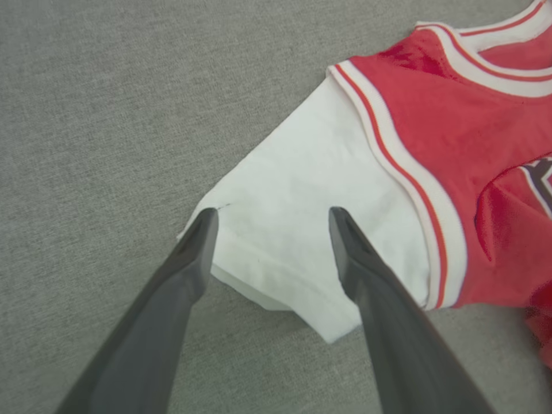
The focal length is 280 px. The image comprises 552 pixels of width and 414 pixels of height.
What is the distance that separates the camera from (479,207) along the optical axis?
0.150 metres

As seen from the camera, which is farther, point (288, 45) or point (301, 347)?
point (288, 45)

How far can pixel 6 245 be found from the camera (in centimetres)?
12.5

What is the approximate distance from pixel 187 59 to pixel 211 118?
0.127 feet

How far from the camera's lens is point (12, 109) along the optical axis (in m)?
0.133

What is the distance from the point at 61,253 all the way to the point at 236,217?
0.086m

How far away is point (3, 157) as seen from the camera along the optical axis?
129 mm

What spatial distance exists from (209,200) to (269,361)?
0.087 metres

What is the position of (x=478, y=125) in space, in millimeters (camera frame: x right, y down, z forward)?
(119, -48, 166)

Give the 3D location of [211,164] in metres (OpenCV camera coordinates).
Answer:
(-0.035, -0.023, 0.147)

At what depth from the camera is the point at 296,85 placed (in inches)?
6.42

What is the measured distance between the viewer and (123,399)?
52 millimetres

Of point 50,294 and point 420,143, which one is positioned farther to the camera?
point 420,143

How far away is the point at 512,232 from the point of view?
5.69 inches

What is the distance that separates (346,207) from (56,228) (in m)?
0.145

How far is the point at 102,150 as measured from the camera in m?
0.138

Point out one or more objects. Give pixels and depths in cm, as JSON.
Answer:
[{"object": "white sleeve", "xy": [297, 190], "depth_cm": 14.9}]

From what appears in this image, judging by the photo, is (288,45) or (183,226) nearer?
(183,226)
